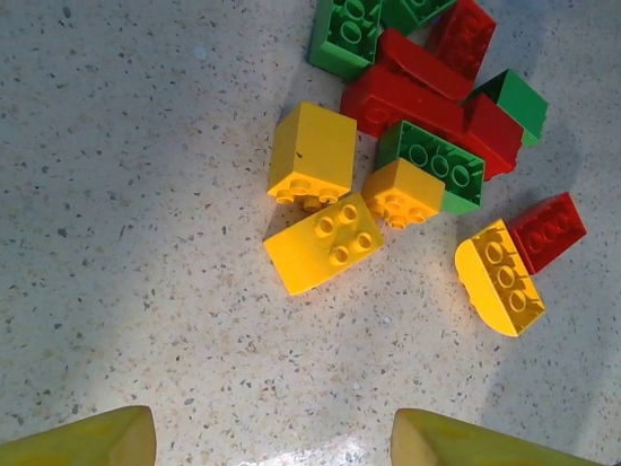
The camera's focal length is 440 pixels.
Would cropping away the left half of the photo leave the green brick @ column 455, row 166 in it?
Yes

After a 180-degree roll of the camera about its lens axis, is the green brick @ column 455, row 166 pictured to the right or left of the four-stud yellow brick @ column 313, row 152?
Left

